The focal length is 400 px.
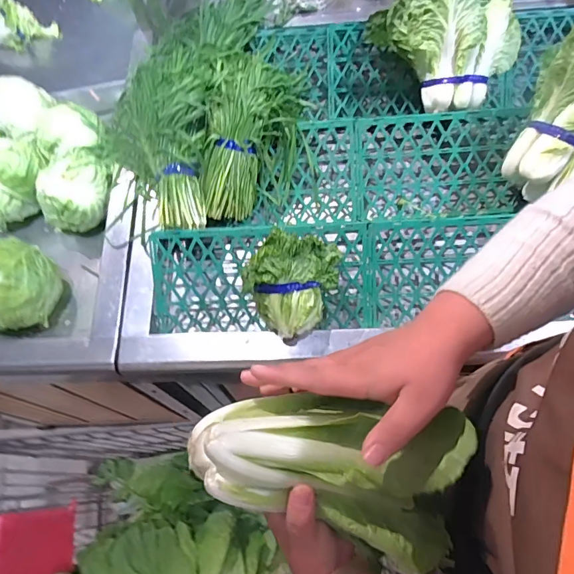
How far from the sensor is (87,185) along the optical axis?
774mm

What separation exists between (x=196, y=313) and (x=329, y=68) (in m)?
0.595

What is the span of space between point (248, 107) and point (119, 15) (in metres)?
0.893

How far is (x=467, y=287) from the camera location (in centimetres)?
33.6

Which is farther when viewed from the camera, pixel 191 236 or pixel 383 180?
pixel 383 180

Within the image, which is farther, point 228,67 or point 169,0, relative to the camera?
point 169,0

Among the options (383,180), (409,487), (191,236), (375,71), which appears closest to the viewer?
(409,487)

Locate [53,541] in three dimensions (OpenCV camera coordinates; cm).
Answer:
(-42.2, 45.9, 72.9)

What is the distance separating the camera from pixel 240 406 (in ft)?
1.178

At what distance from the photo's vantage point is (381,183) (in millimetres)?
813

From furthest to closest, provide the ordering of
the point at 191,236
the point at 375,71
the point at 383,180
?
the point at 375,71 → the point at 383,180 → the point at 191,236

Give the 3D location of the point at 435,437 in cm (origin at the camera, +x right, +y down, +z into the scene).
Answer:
(11.7, 11.9, 31.8)

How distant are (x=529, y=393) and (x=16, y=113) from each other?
3.678ft

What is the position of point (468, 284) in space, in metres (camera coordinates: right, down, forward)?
(0.152, -0.002, 0.338)

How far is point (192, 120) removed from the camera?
71.7 centimetres

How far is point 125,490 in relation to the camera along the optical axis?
0.870 metres

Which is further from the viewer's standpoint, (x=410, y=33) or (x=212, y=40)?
(x=212, y=40)

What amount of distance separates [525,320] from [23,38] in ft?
4.858

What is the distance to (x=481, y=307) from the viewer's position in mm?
322

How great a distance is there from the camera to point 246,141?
28.60 inches

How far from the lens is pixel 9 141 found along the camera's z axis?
2.672 feet

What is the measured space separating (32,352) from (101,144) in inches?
17.46

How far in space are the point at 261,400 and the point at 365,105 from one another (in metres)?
0.742
